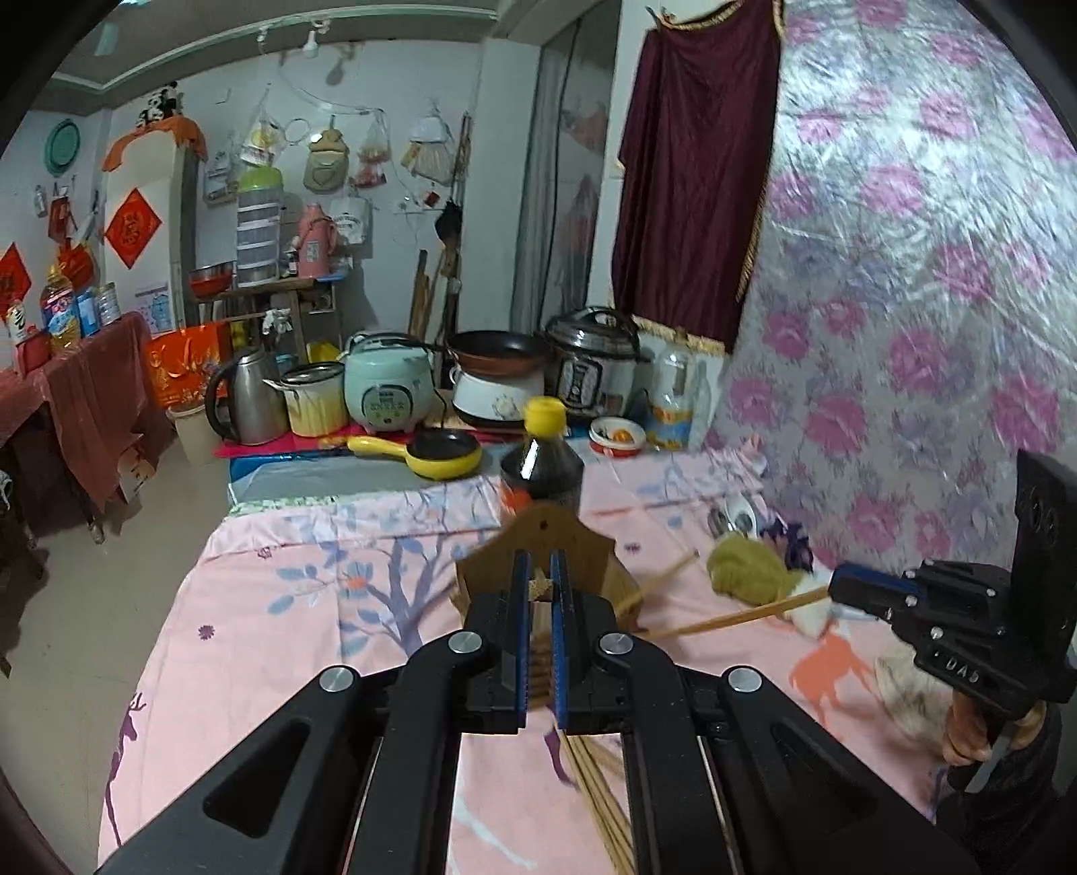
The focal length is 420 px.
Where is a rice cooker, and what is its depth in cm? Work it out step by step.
Location: (596, 341)
Opposite edges: (549, 365), (636, 364)
Apparent size = √((636 − 549)² + (365 − 364)²) = 87 px
Physical size ≈ 21.9 cm
Depth = focal length × physical size / apparent size = 420 × 21.9 / 87 = 105.7 cm
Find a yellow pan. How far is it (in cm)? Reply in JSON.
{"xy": [439, 453], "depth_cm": 78.4}
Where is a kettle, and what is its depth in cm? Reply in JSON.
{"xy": [256, 405], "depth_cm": 80.1}
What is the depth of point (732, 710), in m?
0.058
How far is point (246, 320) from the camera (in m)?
1.589
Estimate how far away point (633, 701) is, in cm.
6.4
